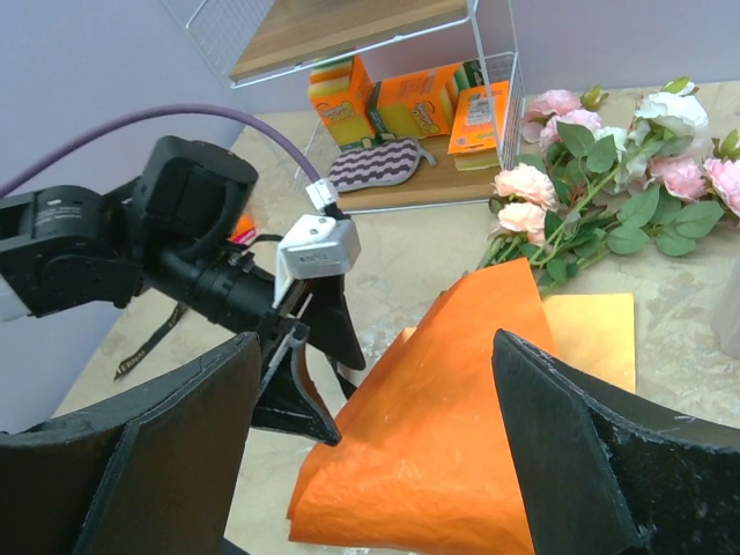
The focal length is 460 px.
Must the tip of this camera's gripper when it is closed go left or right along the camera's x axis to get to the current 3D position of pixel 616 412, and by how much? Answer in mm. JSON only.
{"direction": "right", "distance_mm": 43}

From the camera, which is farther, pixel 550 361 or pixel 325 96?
pixel 325 96

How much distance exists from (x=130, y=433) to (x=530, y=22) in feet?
2.23

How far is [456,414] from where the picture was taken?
378 millimetres

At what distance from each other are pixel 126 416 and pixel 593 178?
51.7 centimetres

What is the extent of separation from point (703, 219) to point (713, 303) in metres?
0.08

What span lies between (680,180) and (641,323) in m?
0.15

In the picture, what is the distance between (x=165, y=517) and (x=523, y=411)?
83mm

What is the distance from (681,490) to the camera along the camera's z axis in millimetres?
56

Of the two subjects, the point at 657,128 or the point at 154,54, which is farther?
the point at 154,54

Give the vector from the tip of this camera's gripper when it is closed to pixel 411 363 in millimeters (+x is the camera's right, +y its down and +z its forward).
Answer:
(30, 54, 263)

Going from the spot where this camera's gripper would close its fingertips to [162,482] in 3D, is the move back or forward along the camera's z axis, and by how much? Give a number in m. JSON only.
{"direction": "back", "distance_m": 0.068}

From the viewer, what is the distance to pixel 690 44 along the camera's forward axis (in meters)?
0.54

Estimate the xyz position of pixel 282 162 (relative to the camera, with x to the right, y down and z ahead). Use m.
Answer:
(-0.180, -0.228, 0.847)

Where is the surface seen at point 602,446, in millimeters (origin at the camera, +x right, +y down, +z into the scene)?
(37, 27, 75)

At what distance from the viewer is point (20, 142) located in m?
0.67

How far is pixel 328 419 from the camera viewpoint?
1.158 feet

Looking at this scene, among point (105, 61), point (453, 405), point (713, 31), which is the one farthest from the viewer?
point (105, 61)

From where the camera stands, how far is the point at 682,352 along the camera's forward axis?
1.383 ft

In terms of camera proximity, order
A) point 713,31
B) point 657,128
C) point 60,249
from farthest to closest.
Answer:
point 713,31 > point 657,128 > point 60,249

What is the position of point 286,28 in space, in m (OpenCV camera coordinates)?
(-0.112, -0.308, 0.542)

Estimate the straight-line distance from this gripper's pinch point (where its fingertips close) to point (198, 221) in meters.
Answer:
0.22

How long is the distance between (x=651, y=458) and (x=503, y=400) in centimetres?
7.4

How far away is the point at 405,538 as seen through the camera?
373 mm

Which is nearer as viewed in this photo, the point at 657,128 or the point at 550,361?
the point at 550,361

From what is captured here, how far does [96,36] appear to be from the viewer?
0.74 meters

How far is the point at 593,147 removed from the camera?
1.575 ft
